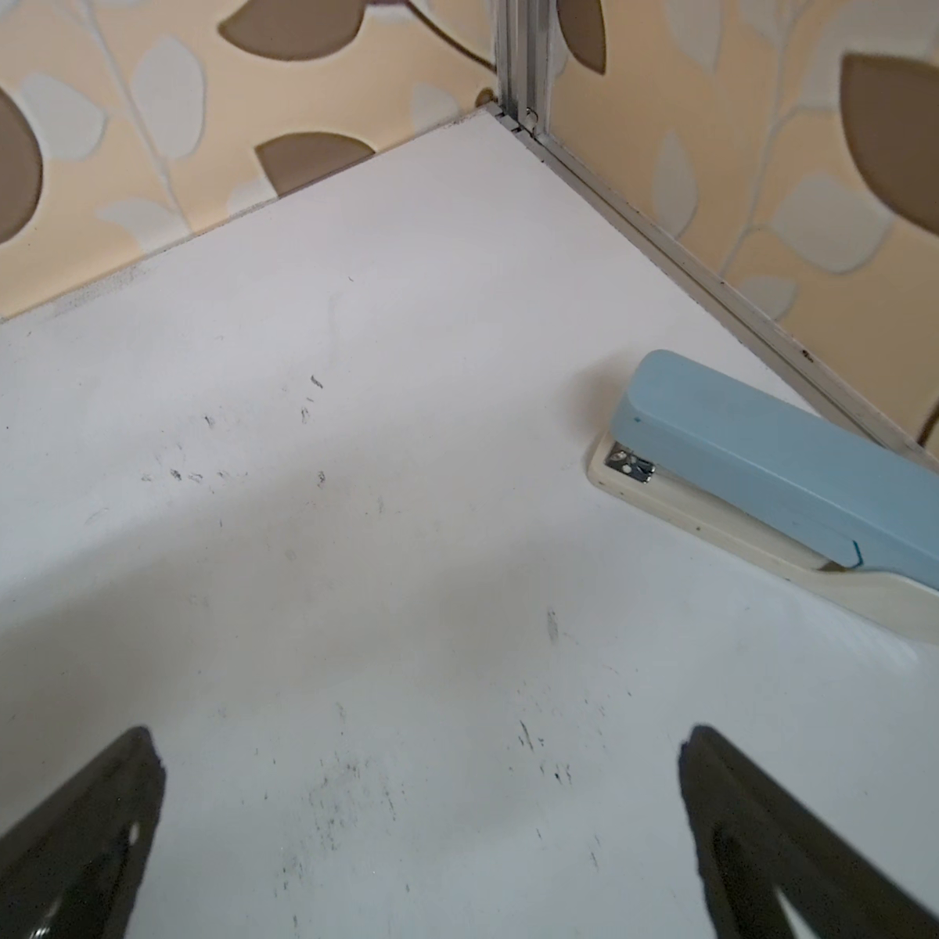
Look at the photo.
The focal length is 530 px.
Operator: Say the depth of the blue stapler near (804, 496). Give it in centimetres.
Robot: approximately 19.5 centimetres
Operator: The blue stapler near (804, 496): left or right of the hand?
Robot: right
